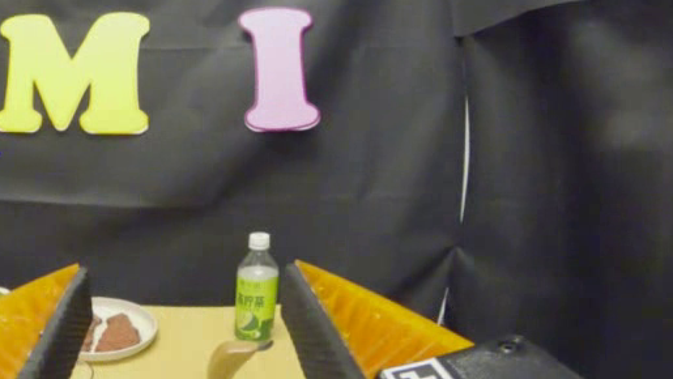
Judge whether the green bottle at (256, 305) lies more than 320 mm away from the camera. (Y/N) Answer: Y
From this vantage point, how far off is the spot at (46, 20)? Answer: The depth is 683 mm.
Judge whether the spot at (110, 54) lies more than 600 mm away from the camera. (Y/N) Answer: Y
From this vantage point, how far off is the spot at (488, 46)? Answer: It's roughly 900 mm from the lens.
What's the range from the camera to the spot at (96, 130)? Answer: Its depth is about 774 mm.
